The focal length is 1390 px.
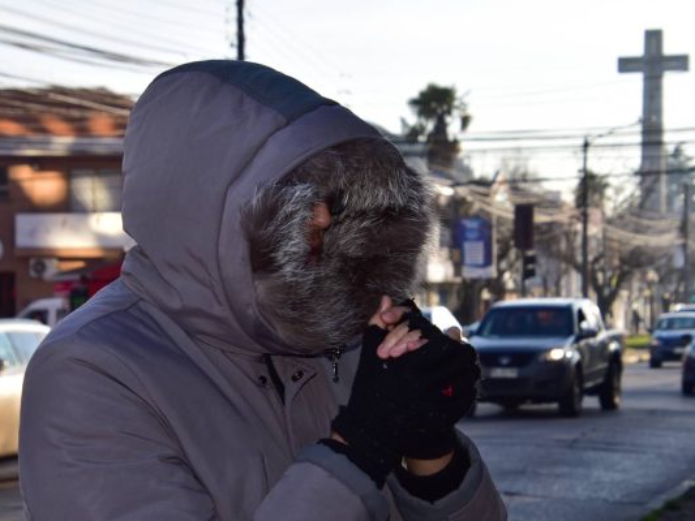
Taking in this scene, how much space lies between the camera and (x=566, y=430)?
59.5 feet

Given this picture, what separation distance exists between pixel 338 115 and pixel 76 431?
64cm

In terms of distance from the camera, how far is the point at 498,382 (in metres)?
20.0

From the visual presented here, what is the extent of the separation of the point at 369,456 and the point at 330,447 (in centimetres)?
6

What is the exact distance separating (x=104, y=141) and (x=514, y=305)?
28073 millimetres

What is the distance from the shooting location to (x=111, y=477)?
1.93 m

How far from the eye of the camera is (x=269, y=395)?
7.21 ft

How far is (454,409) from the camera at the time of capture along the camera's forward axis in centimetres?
200

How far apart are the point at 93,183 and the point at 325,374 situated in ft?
156

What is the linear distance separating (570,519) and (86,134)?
40.0 metres

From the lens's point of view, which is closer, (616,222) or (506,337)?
(506,337)

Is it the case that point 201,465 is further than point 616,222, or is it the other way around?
point 616,222

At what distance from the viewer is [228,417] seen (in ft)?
6.87

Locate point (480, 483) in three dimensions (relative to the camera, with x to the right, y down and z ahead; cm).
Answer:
(22, 36, 226)

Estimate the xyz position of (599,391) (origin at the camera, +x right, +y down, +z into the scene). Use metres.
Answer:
(4.00, 2.08, 22.01)

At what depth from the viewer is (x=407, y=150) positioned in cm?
5926

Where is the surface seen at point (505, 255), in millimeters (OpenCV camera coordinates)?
(7528, -218, 66179)

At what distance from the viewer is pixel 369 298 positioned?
6.92 feet

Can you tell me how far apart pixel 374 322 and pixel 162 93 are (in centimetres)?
50

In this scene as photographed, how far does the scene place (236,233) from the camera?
2.03m

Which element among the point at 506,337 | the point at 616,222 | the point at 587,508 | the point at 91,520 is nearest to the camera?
the point at 91,520

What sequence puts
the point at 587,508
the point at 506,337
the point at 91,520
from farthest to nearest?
the point at 506,337 > the point at 587,508 > the point at 91,520

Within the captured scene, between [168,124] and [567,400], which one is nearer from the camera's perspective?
[168,124]
